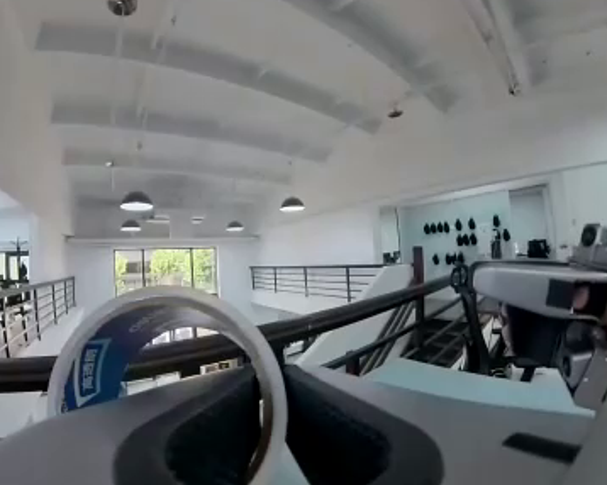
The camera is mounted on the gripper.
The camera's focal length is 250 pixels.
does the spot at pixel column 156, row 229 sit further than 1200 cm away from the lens No.
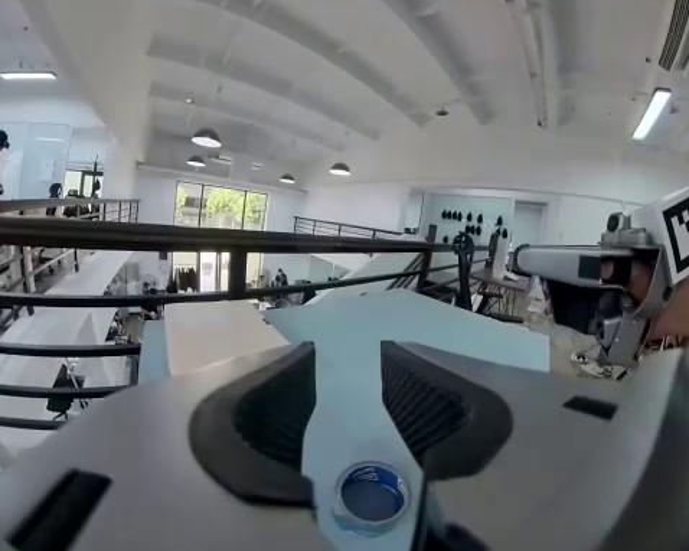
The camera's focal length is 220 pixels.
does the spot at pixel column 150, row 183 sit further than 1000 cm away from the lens No.
